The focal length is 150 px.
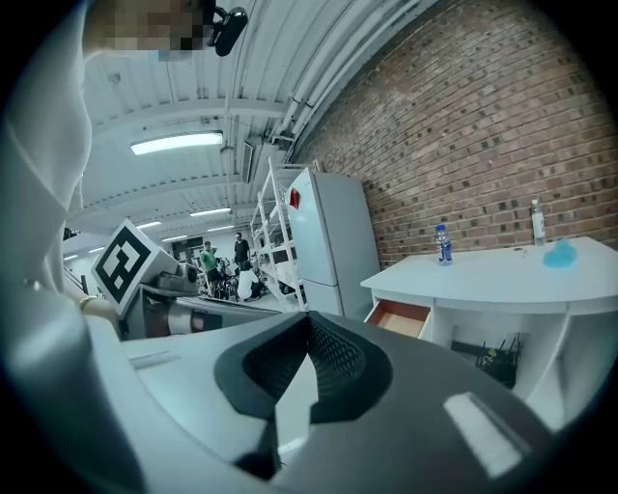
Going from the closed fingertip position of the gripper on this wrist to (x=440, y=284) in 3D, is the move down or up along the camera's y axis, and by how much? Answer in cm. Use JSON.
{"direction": "down", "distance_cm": 11.2}

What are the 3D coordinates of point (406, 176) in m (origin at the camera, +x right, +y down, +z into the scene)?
(0.708, -0.475, 0.909)

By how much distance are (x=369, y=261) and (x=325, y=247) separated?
17.34 inches

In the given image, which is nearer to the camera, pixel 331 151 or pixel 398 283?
pixel 398 283

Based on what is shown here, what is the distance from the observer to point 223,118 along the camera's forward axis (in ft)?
4.753

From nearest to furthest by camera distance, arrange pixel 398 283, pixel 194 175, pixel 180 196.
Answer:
pixel 398 283
pixel 194 175
pixel 180 196

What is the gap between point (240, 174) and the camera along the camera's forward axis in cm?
290.1

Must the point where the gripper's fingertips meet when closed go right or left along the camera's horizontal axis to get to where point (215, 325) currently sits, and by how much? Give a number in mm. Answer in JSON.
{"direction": "left", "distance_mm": 66}

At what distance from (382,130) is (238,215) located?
13.401 ft

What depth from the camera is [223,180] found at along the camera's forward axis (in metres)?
2.806

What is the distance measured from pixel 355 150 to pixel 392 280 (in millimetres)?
1205

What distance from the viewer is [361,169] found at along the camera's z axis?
49.03 inches

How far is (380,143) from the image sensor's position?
100.5 cm

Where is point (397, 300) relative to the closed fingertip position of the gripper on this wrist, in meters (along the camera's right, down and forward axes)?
(0.416, 0.219, 0.487)

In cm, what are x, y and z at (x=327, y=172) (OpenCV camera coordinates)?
(23.2, -82.7, 166.4)

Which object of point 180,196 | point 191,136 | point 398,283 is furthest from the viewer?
point 180,196

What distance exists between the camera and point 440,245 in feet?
1.918

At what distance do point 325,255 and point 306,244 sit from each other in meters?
0.249

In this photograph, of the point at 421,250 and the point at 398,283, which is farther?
the point at 421,250

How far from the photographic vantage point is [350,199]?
3.664ft

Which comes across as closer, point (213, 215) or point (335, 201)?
point (335, 201)

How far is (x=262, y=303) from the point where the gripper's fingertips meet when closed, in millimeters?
2856

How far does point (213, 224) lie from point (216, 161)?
2.178m

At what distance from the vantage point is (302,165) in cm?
160.5

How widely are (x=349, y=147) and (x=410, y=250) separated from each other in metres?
1.115

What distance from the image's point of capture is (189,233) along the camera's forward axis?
12.034ft

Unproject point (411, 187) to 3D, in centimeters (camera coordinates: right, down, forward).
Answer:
(73.6, -38.3, 89.4)
